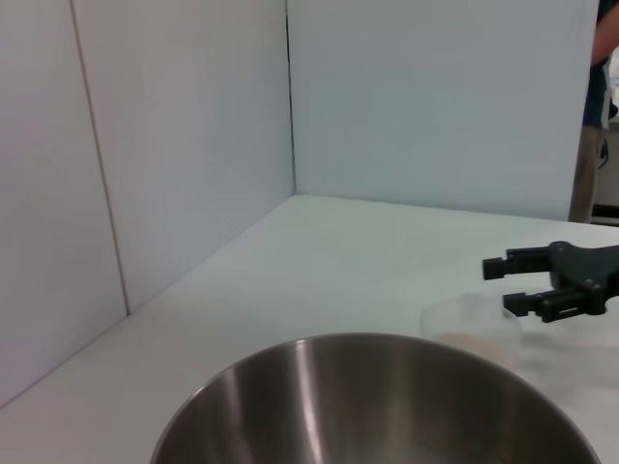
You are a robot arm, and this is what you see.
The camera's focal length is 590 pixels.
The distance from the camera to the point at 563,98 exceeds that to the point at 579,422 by 30.1 centimeters.
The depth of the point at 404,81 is 80.0 centimeters.
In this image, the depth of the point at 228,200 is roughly 75.4 centimeters.
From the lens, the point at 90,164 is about 53.1 centimeters away.
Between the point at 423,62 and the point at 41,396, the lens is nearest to the point at 41,396.
